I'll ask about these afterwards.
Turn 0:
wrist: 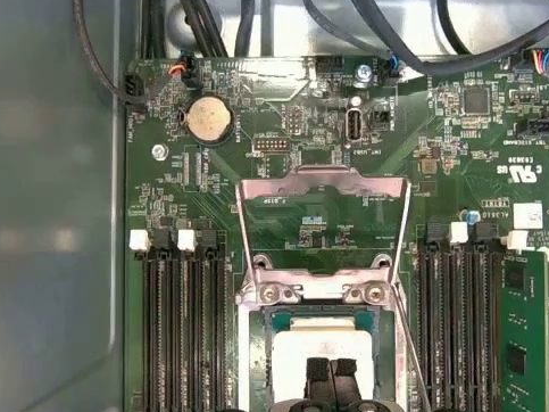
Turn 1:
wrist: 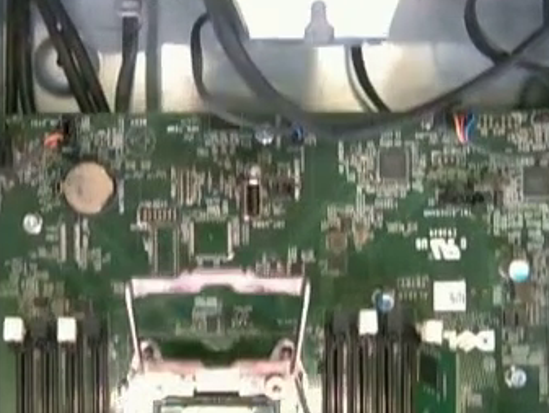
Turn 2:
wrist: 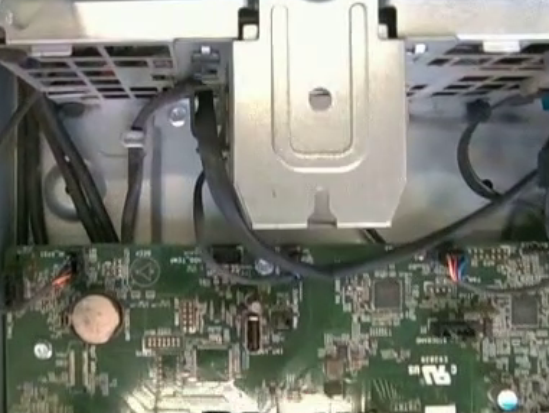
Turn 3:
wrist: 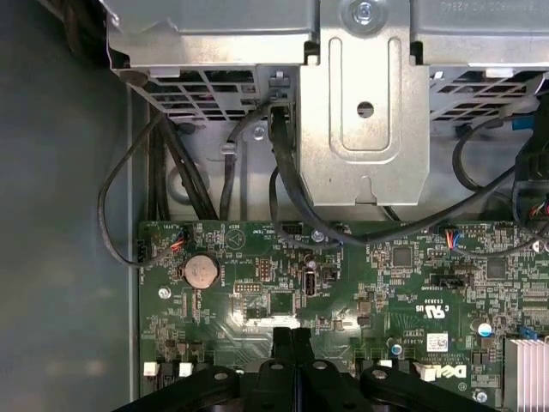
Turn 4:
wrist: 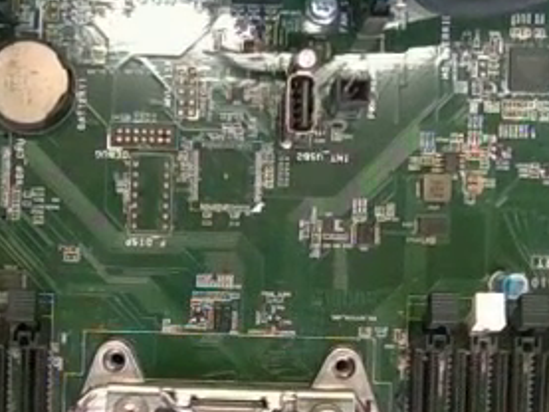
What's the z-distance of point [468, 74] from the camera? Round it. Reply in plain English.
Somewhere near 20 cm.
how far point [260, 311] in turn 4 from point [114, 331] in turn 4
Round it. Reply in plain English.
4 cm or so.
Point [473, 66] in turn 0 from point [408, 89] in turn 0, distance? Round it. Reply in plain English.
I get 3 cm.
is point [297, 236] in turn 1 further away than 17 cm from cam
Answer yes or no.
Yes.
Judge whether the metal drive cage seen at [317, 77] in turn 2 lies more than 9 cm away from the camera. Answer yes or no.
Yes.
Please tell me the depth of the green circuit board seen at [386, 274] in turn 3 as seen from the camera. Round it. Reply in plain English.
Somewhere near 21 cm.
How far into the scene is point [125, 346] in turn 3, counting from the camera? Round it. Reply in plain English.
Roughly 20 cm.
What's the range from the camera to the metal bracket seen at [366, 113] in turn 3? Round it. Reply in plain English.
It's roughly 13 cm from the lens.
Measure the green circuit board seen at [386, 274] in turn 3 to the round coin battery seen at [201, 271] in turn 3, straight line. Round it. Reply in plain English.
roughly 11 cm
